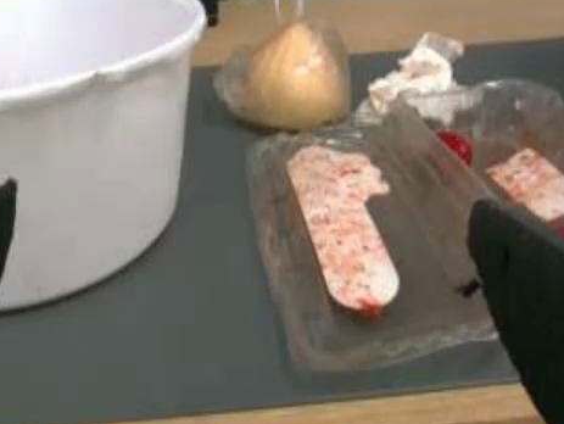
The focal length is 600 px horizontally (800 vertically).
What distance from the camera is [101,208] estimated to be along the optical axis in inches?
11.02

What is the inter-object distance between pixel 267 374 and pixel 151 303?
0.07m

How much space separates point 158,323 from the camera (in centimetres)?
28.3

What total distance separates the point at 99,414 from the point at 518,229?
18.2 cm

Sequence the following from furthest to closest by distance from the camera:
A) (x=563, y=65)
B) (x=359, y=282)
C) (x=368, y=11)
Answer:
(x=368, y=11), (x=563, y=65), (x=359, y=282)

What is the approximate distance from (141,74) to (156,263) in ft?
0.28

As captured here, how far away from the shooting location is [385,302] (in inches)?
11.14

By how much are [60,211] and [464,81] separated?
38.8 centimetres

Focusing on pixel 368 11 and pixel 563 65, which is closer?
pixel 563 65

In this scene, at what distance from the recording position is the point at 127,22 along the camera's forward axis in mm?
396

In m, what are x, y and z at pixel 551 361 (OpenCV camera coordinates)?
(0.044, 0.019, 0.105)

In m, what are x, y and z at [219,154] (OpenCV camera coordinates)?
(-0.046, -0.031, 0.427)

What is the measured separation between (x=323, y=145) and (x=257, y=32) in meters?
0.34

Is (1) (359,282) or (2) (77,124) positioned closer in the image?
(2) (77,124)

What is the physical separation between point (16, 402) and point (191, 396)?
76 millimetres

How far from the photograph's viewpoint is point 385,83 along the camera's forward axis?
47.1 cm

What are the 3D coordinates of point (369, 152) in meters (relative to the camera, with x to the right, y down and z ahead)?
(0.054, -0.028, 0.390)

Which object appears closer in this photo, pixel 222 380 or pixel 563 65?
pixel 222 380

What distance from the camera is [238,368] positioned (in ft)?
0.86

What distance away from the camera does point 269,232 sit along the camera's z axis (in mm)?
334

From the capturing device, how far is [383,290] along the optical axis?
0.945 ft

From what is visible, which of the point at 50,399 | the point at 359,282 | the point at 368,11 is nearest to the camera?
the point at 50,399

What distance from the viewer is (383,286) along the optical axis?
290 millimetres
